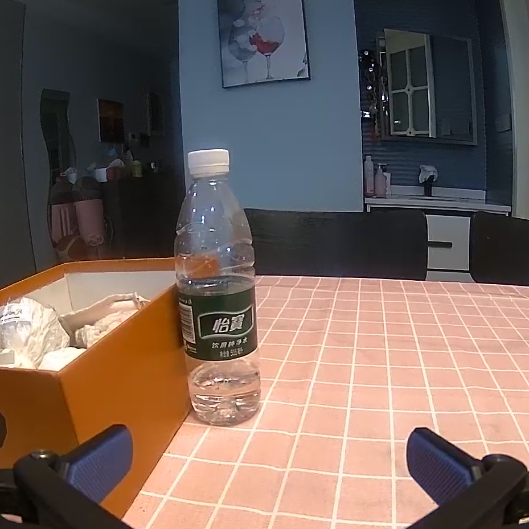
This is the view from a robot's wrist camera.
(1) If the orange box @ x=130, y=377 were picked up and set down at the plastic bottle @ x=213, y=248, which way would it have moved across the image: left or right?
Solution: right
(2) Would a 100 mm gap between the fingers be too small for the plastic bottle? True or false?
Solution: False.
(3) Moving the orange box @ x=130, y=377 toward the plastic bottle: up or down, as seen in the picture?
Solution: up
